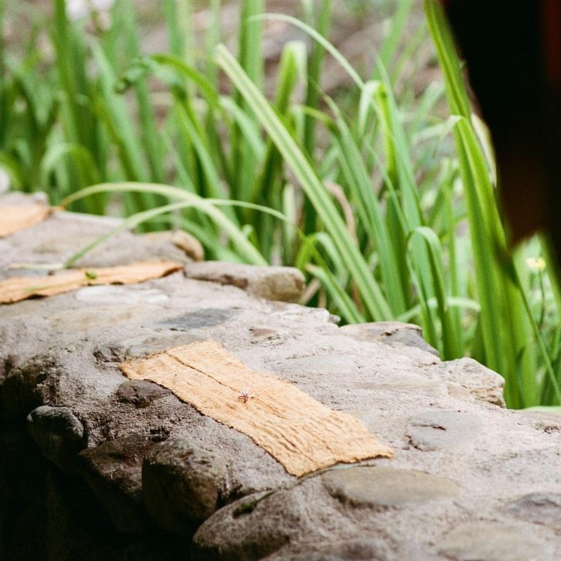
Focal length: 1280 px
spatial distance the tan tapa cloth strip at column 22, row 291 to the gray stone at column 386, row 486 (mm)	642
range to the blade of grass arching at column 309, row 186 (mm)	1615
the tan tapa cloth strip at column 22, row 291 farther than the gray stone at column 386, row 486 by (mm)	504
point column 555, row 163 distance from viewpoint (mm)	803
point column 118, row 470 depth (mm)	1230
